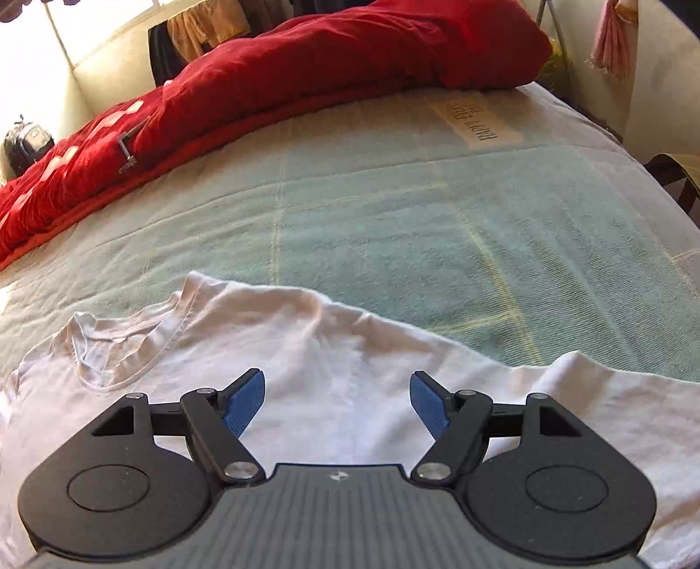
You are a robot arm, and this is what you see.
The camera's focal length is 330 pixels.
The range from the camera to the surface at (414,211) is 26 centimetres.
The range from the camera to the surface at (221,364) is 20 centimetres.
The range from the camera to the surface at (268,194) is 32 centimetres.
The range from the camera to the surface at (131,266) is 31 centimetres.
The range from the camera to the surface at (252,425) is 17 centimetres.
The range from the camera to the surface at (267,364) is 19 centimetres.
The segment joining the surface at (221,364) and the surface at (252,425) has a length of 5 centimetres.
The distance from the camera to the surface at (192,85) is 40 centimetres.
